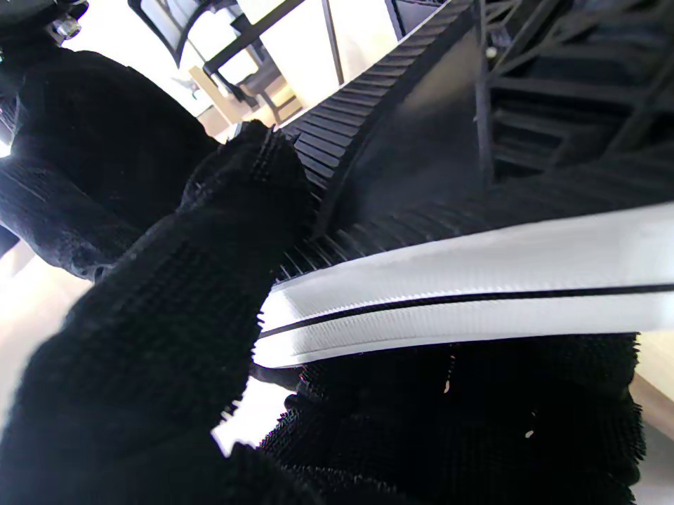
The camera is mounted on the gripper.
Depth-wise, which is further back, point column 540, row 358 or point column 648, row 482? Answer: point column 648, row 482
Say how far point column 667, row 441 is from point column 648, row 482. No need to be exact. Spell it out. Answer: forty-three millimetres
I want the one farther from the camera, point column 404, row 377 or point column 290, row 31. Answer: point column 290, row 31
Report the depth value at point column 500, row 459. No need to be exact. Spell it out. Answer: ninety millimetres
